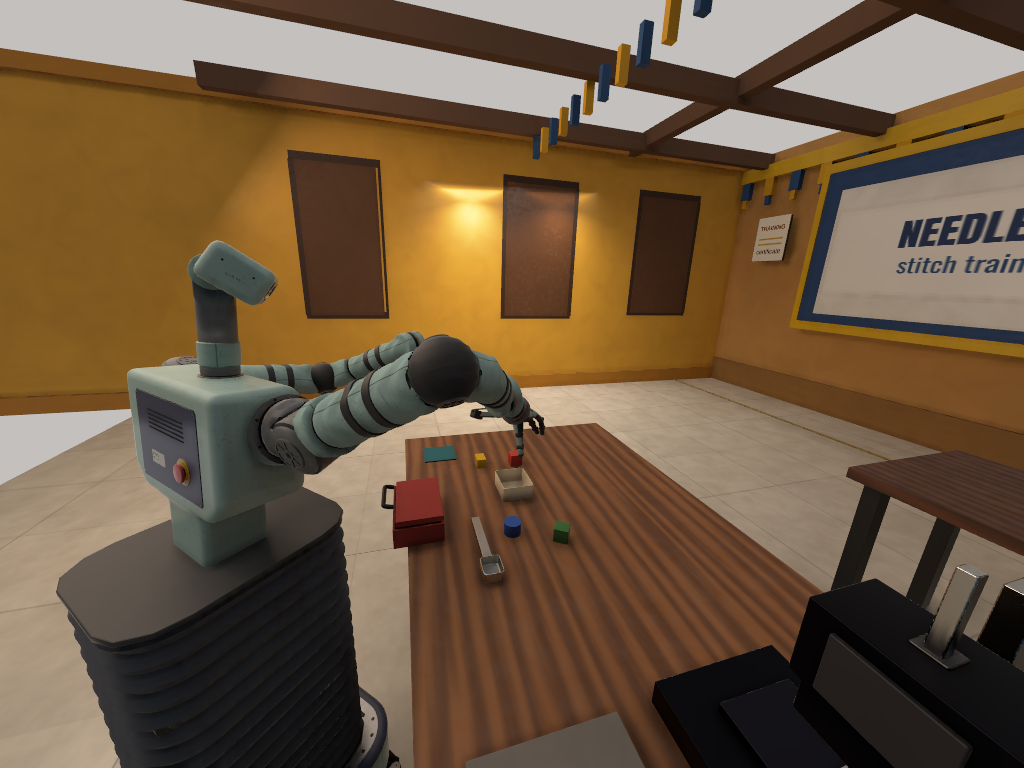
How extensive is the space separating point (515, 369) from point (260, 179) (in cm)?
352.0

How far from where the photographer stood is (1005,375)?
313.2 centimetres

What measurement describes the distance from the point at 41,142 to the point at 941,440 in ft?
28.582

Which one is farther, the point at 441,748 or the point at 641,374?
the point at 641,374

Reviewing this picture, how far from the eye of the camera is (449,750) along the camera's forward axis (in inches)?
21.46

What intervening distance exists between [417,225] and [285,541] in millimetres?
4231

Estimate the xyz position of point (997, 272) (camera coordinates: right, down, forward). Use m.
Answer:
(4.003, -0.919, 3.039)

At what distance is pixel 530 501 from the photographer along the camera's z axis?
3.829 feet

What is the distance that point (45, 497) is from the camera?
2.405 m

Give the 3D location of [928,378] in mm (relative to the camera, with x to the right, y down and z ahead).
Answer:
(4062, -54, 3594)

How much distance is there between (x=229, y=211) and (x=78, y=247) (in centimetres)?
136.7

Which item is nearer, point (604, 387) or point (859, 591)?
point (859, 591)

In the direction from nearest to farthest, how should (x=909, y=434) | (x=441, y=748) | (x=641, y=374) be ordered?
1. (x=441, y=748)
2. (x=909, y=434)
3. (x=641, y=374)

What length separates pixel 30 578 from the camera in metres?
1.778

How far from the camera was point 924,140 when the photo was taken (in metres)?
3.424

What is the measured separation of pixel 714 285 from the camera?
18.660 ft

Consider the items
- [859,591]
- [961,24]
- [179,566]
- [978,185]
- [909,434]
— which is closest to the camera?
[859,591]

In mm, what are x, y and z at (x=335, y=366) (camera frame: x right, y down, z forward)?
(-510, -51, 1065)

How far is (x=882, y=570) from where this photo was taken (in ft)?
6.545

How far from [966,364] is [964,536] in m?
2.021

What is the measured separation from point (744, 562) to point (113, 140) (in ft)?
18.509

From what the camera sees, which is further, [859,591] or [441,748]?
[441,748]

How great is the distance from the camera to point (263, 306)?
4.099 meters
